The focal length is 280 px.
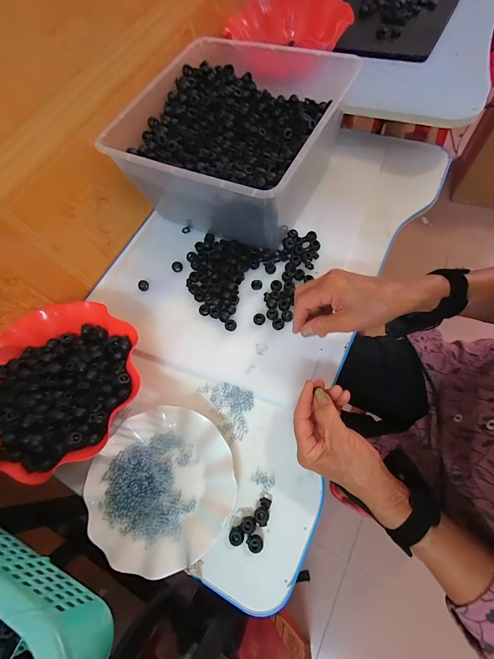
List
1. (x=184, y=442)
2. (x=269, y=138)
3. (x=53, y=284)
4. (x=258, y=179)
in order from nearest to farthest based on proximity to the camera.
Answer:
(x=184, y=442) → (x=258, y=179) → (x=53, y=284) → (x=269, y=138)

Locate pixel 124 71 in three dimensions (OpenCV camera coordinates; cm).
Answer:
(-19.0, -40.0, 48.3)

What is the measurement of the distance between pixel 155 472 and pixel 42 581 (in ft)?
0.47

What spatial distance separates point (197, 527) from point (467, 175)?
1.45 m

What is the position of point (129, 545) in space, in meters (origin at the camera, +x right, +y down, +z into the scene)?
(-0.137, 0.255, 0.319)

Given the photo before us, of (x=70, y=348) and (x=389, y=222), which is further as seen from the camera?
(x=389, y=222)

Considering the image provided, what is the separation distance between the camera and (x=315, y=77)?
0.50 m

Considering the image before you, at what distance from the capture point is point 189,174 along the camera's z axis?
1.242ft

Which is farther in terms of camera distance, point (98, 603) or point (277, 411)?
point (277, 411)

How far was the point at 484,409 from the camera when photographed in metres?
0.31

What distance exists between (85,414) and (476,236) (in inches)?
64.73

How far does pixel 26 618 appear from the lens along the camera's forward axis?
15.5 centimetres

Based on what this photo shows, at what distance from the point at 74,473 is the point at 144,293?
11.07 inches

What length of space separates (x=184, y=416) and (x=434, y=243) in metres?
1.42

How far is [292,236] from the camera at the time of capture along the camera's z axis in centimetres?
47.3

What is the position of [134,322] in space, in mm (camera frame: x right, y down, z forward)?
(-176, -7, 454)

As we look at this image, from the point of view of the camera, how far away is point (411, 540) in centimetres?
25.8

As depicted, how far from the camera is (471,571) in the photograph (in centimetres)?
24.0

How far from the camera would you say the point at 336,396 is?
0.32 metres

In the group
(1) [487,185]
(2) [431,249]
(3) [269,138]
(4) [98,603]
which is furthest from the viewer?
(2) [431,249]

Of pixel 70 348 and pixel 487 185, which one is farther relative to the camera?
pixel 487 185

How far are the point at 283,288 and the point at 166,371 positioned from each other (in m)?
0.22

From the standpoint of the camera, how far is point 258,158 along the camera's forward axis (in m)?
0.48
